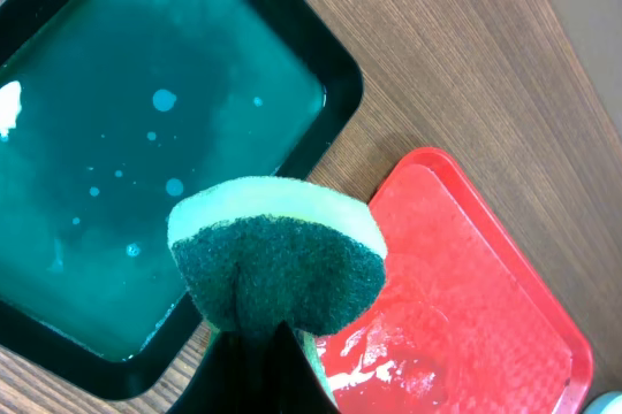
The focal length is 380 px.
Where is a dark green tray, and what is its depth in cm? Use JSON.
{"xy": [286, 110], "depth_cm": 28.1}
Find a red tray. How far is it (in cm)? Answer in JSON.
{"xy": [465, 344], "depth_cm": 37.7}
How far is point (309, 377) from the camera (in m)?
0.065
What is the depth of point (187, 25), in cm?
25.0
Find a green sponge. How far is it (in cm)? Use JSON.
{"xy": [275, 240], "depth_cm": 7.6}
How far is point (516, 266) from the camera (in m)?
0.391
